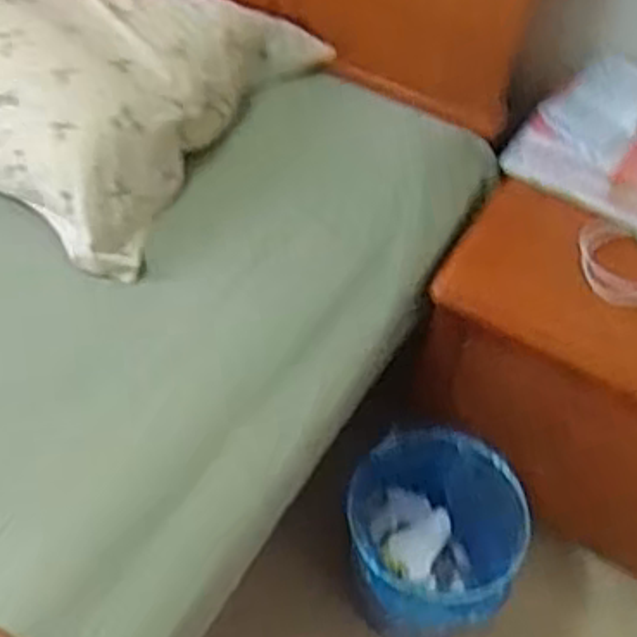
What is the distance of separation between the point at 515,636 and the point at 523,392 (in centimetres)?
38.1

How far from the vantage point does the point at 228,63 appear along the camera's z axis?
4.147 feet

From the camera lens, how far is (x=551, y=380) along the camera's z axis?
52.97 inches

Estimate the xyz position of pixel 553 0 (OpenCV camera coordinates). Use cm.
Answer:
(42.6, -58.1, 178.0)

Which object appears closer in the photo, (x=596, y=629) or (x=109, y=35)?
(x=109, y=35)

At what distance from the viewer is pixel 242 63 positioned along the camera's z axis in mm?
1294

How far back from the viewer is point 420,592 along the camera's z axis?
1.271m

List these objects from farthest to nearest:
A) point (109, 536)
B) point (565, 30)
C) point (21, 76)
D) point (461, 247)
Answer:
point (565, 30)
point (461, 247)
point (21, 76)
point (109, 536)

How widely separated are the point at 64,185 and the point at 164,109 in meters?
0.161

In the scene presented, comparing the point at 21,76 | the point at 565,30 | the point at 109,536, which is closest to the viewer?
the point at 109,536

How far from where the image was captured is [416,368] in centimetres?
141.6

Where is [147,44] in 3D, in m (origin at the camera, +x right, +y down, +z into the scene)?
(-0.220, -0.352, 1.214)

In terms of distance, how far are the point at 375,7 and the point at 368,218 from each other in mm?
805

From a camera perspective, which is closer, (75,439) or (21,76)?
(75,439)

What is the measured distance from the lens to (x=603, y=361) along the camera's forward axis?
114.2cm

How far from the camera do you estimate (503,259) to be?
1237 millimetres

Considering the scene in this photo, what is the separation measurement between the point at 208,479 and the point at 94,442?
13.7 cm

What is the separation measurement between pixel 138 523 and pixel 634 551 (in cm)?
82.0

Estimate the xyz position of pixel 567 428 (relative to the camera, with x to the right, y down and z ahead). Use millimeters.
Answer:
(352, 156, 1396)

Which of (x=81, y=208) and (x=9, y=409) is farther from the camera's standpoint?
(x=81, y=208)

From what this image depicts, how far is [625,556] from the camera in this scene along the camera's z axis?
148.3 cm

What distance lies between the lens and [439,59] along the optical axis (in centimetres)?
201.5

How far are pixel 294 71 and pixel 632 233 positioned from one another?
51.3cm
